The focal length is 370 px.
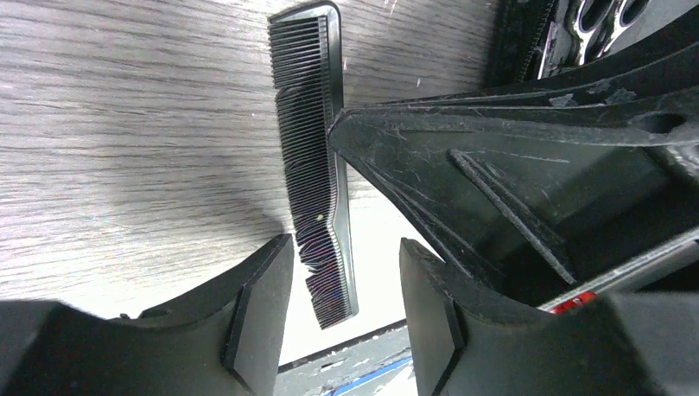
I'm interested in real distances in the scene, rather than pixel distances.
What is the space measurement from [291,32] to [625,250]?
0.106m

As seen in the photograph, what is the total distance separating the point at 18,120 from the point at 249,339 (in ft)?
0.231

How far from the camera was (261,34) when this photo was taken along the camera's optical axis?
0.099 metres

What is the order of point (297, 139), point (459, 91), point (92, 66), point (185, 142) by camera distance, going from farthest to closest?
point (459, 91), point (297, 139), point (185, 142), point (92, 66)

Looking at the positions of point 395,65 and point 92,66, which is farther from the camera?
point 395,65

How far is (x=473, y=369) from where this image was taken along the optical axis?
0.204 feet

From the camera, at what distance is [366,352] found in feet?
0.900

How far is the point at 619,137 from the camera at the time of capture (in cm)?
8.3

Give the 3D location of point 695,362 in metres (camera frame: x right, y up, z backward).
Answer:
(0.029, -0.014, -0.031)

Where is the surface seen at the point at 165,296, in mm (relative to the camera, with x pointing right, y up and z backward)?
(-67, -36, -136)

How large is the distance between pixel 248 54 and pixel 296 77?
0.64 inches

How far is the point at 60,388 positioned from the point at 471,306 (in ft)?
0.221

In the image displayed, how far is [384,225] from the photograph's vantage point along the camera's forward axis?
0.186m

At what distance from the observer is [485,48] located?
0.484 ft

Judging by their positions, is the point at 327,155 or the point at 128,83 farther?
the point at 327,155

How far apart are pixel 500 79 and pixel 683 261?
9.0 cm

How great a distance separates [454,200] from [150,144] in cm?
8.7

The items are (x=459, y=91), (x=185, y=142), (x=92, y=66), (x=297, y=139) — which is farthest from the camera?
(x=459, y=91)

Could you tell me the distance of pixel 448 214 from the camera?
11.3 centimetres

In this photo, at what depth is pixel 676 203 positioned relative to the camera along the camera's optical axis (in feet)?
0.298

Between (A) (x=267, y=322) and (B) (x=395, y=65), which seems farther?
(B) (x=395, y=65)

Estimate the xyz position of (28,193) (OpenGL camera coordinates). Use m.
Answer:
(-0.079, 0.001, -0.092)

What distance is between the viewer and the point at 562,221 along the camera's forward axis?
0.107 metres
